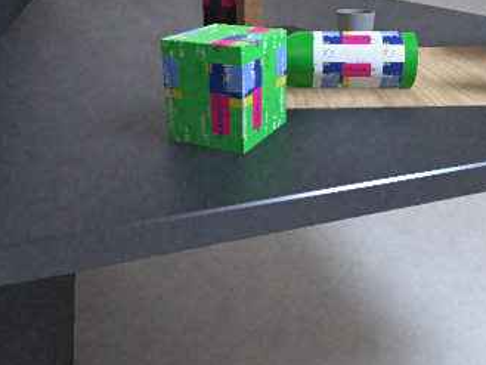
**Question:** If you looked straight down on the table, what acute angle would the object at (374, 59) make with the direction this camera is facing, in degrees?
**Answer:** 85

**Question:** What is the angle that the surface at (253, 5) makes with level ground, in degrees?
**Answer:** 90

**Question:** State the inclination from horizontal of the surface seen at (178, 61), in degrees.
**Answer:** 90

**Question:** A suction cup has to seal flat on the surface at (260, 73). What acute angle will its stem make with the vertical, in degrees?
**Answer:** 90

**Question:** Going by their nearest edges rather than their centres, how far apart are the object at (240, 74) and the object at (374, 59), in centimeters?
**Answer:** 8.1

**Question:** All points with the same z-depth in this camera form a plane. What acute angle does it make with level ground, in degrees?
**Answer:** 63

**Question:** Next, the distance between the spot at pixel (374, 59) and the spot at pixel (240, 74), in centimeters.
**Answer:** 22.1

